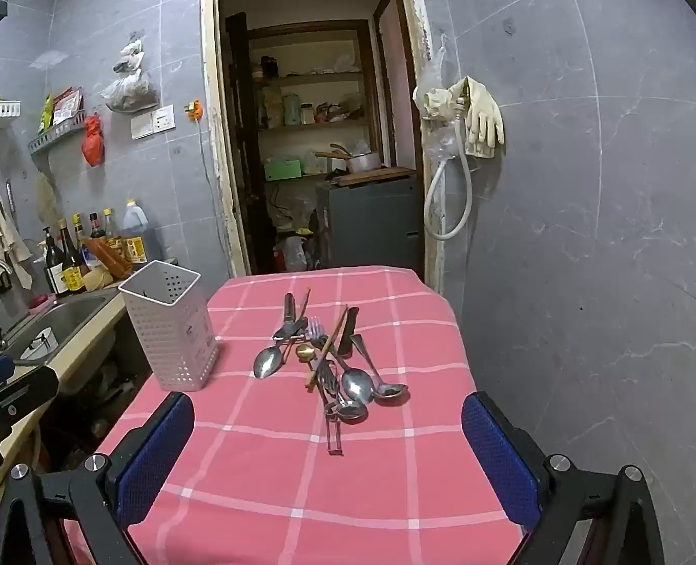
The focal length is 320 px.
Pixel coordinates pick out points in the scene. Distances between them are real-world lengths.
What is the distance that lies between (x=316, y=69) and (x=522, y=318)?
210.9cm

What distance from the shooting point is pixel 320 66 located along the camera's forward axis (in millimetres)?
1937

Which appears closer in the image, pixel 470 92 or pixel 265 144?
pixel 470 92

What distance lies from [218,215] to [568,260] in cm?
103.9

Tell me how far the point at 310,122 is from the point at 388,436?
221.0 centimetres

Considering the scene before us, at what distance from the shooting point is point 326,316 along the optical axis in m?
0.569

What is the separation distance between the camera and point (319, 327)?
52.6 cm

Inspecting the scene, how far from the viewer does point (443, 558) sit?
16.9 cm

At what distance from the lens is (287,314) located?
0.573 m

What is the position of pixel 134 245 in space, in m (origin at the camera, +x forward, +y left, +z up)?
(0.884, 0.716, 0.140)

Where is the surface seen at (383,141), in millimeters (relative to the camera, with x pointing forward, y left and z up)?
(2048, -256, 992)

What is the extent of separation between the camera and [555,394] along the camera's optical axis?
636mm

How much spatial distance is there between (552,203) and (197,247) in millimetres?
1093

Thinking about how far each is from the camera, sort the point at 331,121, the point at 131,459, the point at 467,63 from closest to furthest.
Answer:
the point at 131,459 → the point at 467,63 → the point at 331,121

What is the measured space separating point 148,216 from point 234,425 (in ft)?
3.088

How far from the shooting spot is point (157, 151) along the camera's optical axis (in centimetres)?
86.7

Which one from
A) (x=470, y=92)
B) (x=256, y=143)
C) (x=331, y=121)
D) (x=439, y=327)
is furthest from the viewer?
(x=331, y=121)

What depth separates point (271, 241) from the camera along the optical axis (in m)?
1.927

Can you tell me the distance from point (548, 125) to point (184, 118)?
105.6 centimetres

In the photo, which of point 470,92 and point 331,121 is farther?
point 331,121

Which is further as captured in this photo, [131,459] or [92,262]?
[92,262]

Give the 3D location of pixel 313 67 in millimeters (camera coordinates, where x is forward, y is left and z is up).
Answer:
(1936, 222, 1602)

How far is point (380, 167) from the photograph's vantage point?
5.548ft
